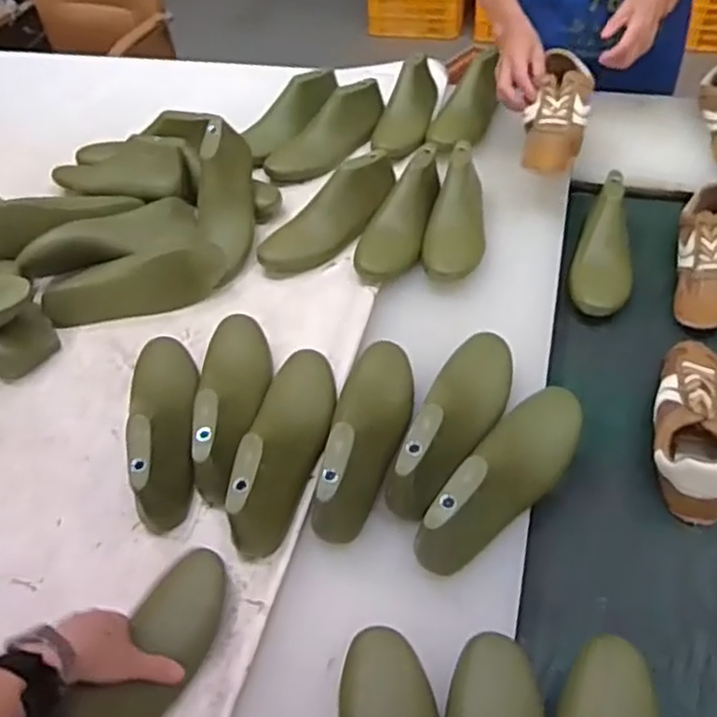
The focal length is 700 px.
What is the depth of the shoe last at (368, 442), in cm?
78.4
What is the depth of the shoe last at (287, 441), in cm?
78.0
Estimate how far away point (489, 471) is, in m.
0.691
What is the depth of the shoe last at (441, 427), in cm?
78.8
